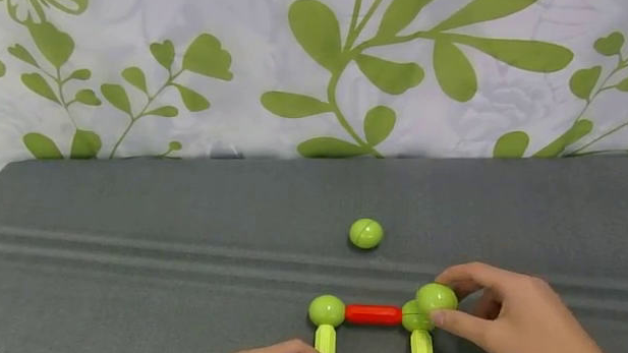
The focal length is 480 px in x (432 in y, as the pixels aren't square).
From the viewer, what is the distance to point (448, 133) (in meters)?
0.591

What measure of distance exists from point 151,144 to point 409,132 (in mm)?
330

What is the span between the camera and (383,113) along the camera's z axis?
1.871ft

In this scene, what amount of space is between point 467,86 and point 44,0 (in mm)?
433

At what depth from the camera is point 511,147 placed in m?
0.594

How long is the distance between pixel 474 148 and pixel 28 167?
575mm

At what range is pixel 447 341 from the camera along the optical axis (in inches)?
16.69

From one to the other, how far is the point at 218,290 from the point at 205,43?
28.5 centimetres

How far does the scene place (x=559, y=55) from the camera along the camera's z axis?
1.618 feet

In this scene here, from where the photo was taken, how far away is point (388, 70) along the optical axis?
52.4 cm

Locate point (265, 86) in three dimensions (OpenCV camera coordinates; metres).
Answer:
(-0.055, -0.111, 0.552)

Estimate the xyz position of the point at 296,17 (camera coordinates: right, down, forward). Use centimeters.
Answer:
(-1.8, -16.7, 48.0)

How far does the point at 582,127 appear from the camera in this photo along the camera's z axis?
583 millimetres

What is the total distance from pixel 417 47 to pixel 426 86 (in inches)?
2.17

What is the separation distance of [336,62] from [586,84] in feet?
0.865

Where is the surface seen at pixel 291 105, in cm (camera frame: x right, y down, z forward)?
(-2.6, -9.1, 57.2)

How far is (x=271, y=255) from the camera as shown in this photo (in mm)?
512

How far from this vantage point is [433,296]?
0.396 meters
